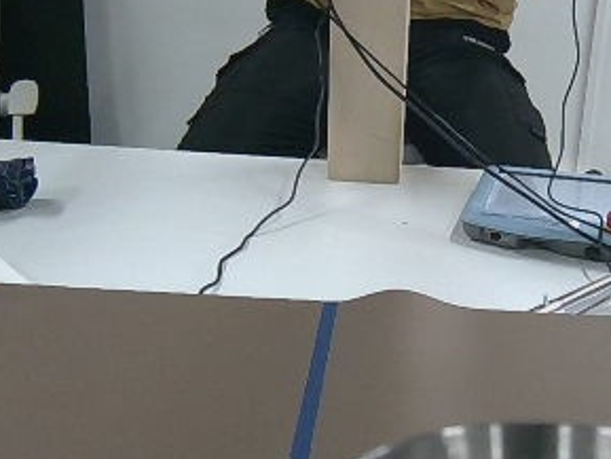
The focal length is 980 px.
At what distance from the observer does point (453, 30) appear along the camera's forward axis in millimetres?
1628

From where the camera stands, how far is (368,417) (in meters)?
0.538

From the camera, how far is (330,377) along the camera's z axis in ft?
1.900

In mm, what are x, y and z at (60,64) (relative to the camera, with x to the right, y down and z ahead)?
(-560, -379, 2407)

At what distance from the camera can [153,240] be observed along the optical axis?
3.506 ft

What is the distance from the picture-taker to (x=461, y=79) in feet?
5.077

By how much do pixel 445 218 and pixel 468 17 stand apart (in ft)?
2.005

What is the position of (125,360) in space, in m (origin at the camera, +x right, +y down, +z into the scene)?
(-0.105, 0.078, 0.599)

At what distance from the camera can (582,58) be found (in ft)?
8.117

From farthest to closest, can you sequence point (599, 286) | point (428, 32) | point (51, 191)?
point (428, 32), point (51, 191), point (599, 286)

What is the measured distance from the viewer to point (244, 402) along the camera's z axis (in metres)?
0.554

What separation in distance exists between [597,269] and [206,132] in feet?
2.321

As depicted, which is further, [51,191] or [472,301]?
[51,191]

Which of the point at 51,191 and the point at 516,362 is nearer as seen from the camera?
the point at 516,362

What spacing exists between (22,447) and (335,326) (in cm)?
21.1

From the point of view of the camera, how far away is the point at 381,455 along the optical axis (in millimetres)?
260

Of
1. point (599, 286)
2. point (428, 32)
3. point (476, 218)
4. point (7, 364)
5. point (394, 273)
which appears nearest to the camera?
point (7, 364)

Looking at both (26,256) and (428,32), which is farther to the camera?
(428,32)

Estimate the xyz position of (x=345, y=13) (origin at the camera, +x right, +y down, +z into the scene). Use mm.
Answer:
(50, -260, 1210)

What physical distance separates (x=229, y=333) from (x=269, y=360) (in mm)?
47

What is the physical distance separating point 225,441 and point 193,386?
0.205 feet

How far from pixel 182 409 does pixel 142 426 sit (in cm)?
2.5

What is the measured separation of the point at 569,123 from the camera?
253.7 centimetres
